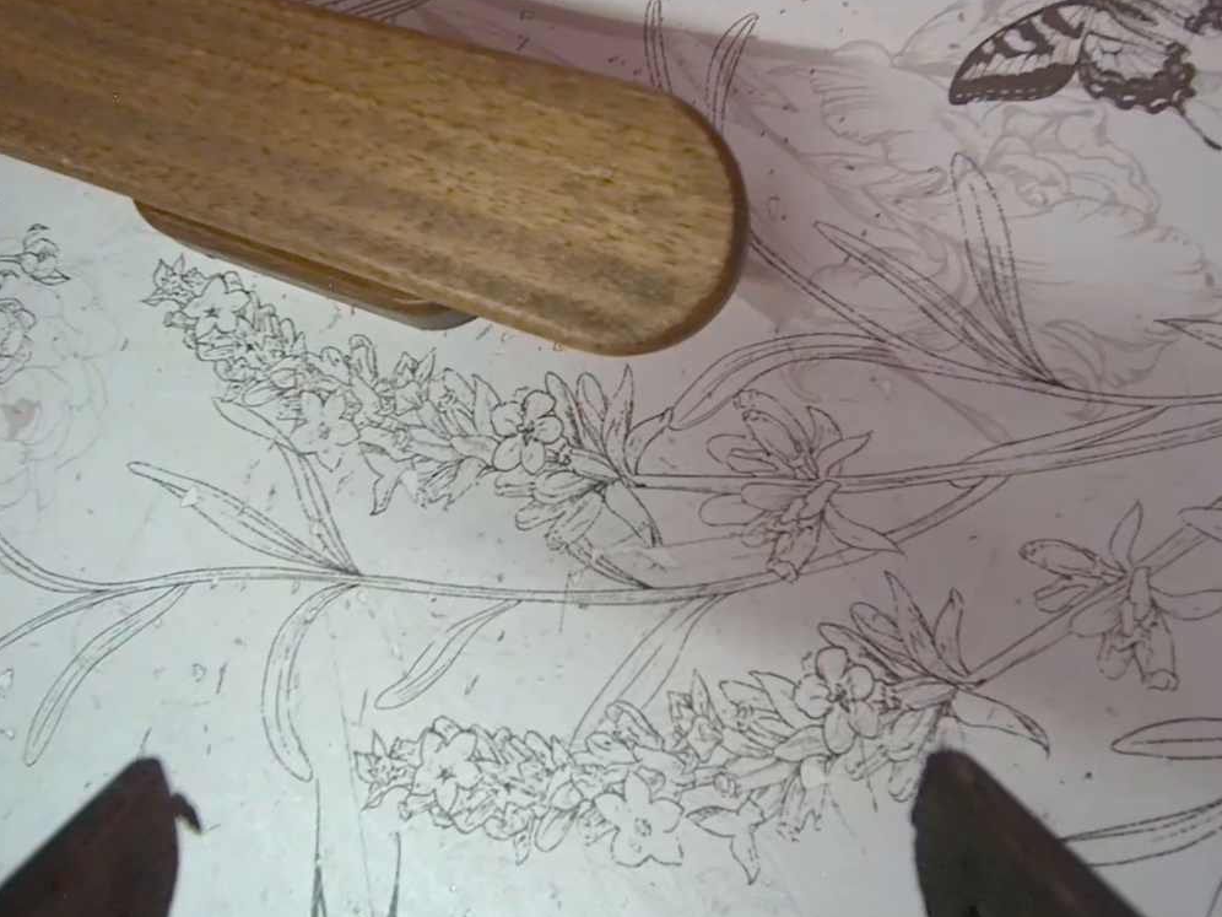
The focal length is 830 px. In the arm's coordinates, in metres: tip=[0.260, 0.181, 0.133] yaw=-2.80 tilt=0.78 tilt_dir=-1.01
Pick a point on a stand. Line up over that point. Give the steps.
Stand: pixel (257, 125)
Spot straight below the gripper: (646, 696)
Gap right in the picture ≈ -0.072 m
Gap up in the picture ≈ 0.111 m
Picture right, in the arm's axes = (cos(yaw), sin(yaw)) = (cos(-2.80), sin(-2.80)) = (-0.942, -0.335)
Picture up, in the arm's axes = (-sin(yaw), cos(yaw)) = (0.335, -0.942)
Move = gap right × picture right + gap up × picture up = -0.072 × (-0.942, -0.335) + 0.111 × (0.335, -0.942) = (0.105, -0.080) m
Target = tip + move = (0.260, 0.181) + (0.105, -0.080) = (0.365, 0.101) m
Length of the move = √(0.105² + (-0.080)²) = 0.132 m
Lined up before the move (within 0.02 m)? 0.132 ≥ 0.02, so no
